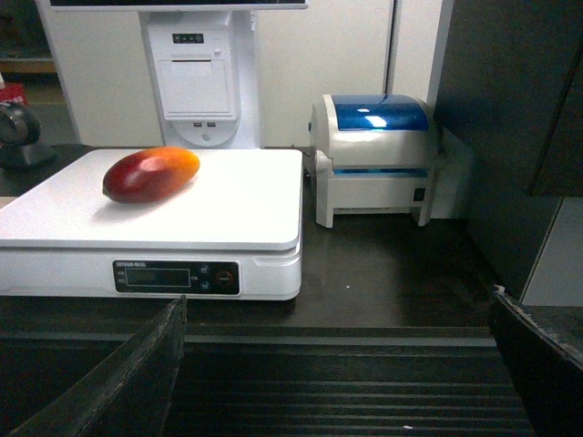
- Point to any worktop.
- (382, 273)
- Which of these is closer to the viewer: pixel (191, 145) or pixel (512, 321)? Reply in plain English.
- Pixel (512, 321) sits closer.
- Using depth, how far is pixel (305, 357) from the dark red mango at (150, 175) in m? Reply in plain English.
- The distance is about 0.260 meters.
